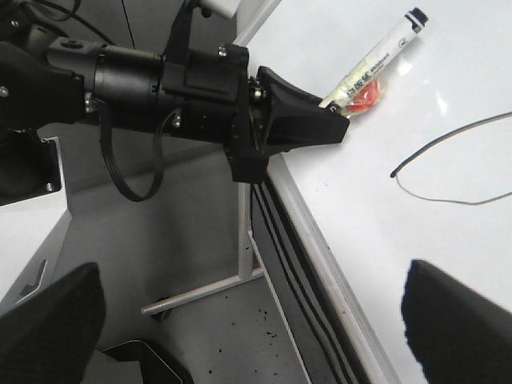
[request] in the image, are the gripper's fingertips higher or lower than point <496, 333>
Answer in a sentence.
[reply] In the image, the gripper's fingertips appear higher than point <496, 333>.
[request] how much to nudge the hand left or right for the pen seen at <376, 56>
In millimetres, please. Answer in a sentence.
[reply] The sideways correction needed to align the end effector with the pen seen at <376, 56> is 89 mm right.
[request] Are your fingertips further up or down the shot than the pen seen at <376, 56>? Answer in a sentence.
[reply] The fingertips are further down in the shot.
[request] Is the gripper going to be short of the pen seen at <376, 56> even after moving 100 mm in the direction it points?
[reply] yes
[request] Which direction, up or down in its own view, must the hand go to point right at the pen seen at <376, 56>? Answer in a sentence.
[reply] From the wrist cam's viewpoint, getting the tool on the pen seen at <376, 56> means going up.
